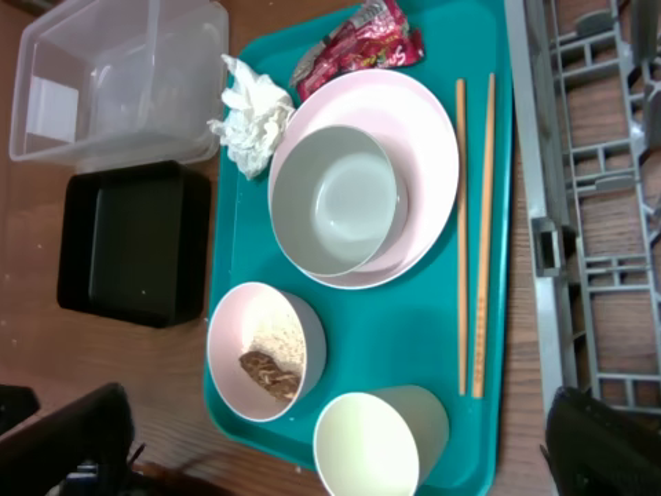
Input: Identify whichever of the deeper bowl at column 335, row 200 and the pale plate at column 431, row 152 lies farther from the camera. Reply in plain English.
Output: From the camera's viewpoint, the farther of the deeper bowl at column 335, row 200 and the pale plate at column 431, row 152 is the deeper bowl.
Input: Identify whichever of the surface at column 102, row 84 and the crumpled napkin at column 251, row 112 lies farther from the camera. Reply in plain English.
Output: From the camera's viewpoint, the farther of the surface at column 102, row 84 and the crumpled napkin at column 251, row 112 is the surface at column 102, row 84.
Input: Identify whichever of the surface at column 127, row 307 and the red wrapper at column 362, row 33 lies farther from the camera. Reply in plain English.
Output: From the camera's viewpoint, the farther of the surface at column 127, row 307 and the red wrapper at column 362, row 33 is the surface at column 127, row 307.
